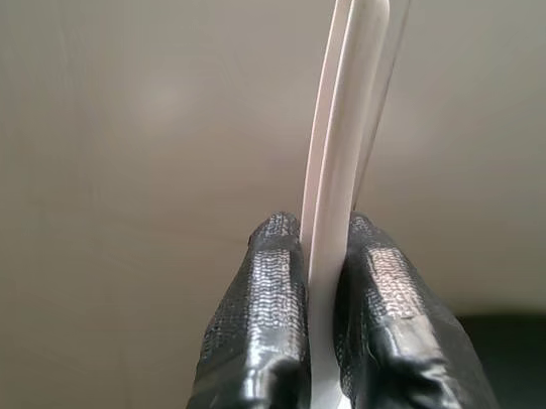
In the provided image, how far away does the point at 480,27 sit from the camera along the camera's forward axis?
0.208 meters

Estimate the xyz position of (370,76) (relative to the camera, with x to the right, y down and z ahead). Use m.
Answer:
(0.017, -0.022, 0.069)

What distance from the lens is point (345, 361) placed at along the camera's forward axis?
0.231ft

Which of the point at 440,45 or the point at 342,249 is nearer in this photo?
the point at 342,249

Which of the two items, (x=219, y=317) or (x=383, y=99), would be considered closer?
(x=219, y=317)

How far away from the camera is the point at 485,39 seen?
0.691 ft

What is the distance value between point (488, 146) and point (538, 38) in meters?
0.064

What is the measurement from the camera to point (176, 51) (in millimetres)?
235

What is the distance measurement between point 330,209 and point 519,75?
205 millimetres

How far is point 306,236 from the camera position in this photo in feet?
0.262

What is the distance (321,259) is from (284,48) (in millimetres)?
181

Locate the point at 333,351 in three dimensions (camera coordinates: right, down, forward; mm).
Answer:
(12, 28, 79)

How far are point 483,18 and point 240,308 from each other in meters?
0.212

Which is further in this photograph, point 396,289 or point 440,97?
point 440,97

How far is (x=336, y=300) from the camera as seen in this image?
77 millimetres

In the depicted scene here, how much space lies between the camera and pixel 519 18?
0.203 metres

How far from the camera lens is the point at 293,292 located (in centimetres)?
6.5

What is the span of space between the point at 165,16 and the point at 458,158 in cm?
19.3

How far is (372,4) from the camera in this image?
0.066 m

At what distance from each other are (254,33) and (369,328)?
7.84 inches

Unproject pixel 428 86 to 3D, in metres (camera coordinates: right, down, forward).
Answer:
(0.088, -0.067, 0.230)
